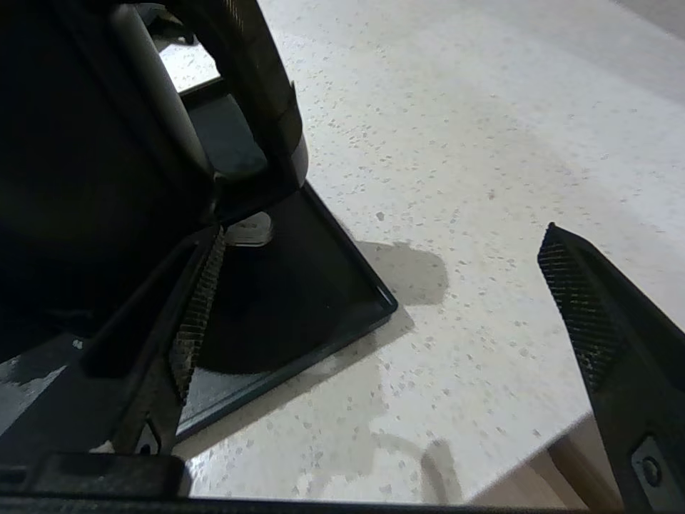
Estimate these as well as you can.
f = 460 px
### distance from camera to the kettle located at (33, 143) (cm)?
16.8cm

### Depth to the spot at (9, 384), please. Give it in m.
0.254m

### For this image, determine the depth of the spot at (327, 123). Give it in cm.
35.8cm

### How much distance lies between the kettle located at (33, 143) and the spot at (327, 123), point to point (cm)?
22.4cm

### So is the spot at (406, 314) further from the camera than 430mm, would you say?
no

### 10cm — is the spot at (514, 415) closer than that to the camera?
no

